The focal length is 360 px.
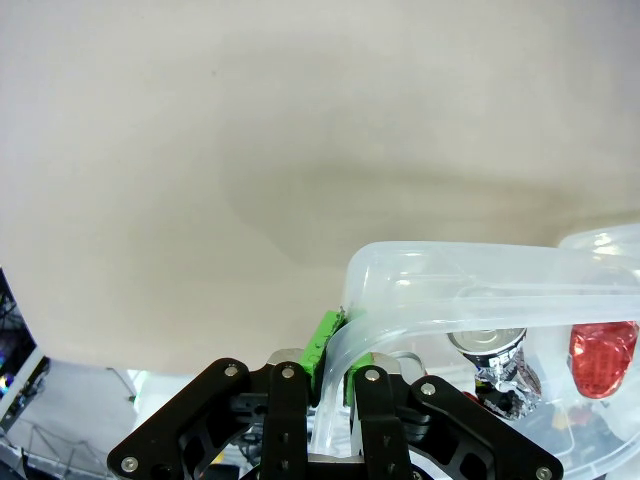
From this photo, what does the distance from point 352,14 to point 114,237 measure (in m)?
0.31

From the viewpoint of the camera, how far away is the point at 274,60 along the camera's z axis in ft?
0.87

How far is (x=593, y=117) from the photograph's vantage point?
28.2cm

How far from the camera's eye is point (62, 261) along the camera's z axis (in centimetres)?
34.1

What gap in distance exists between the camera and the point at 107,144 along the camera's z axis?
0.946 feet

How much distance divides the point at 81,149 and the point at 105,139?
0.03m

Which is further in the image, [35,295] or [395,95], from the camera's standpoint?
[35,295]

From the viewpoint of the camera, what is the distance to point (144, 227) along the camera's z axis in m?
0.33

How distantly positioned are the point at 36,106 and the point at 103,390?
187.8 centimetres

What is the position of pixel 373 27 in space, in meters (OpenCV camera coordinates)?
(0.043, -0.176, 0.254)

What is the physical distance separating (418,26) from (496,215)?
193 millimetres

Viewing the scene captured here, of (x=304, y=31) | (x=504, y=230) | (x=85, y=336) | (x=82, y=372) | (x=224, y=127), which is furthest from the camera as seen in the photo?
(x=82, y=372)

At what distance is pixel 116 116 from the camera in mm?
278

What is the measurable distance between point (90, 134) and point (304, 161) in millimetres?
206

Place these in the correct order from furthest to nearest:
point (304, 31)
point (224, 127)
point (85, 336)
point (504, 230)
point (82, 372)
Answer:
point (82, 372), point (85, 336), point (504, 230), point (224, 127), point (304, 31)

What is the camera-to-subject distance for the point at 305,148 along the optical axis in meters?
0.30

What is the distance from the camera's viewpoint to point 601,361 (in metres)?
0.23

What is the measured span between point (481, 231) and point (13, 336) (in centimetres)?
215.2

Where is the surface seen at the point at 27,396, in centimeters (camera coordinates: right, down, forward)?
(-150.5, 77.8, 130.5)

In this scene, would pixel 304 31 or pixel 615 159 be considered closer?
pixel 304 31

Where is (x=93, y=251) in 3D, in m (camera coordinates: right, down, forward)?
(-0.243, 0.007, 0.337)

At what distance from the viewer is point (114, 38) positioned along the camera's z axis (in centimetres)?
24.6

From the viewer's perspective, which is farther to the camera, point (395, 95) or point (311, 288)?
point (311, 288)
